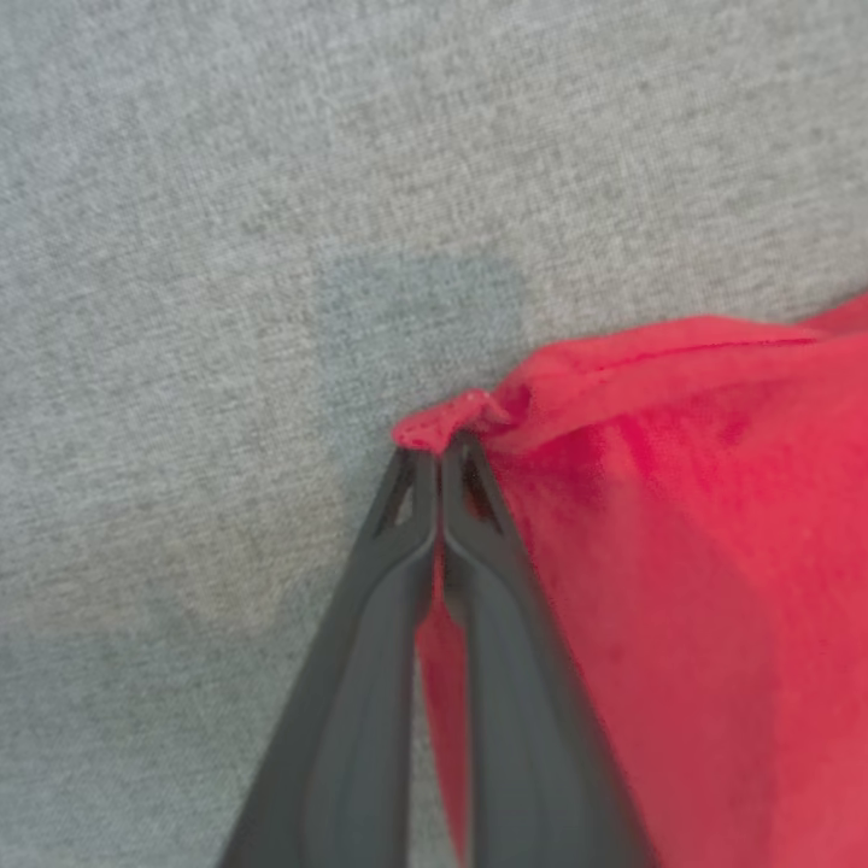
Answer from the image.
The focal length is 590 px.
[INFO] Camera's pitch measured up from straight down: 9 deg
